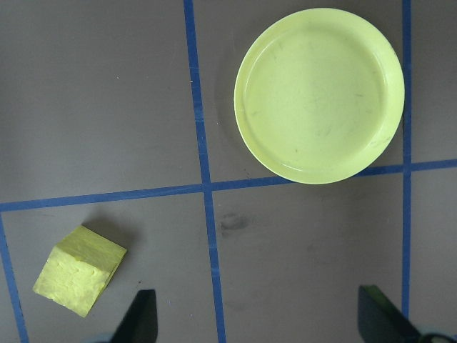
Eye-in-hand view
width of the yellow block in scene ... 64 mm.
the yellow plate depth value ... 367 mm.
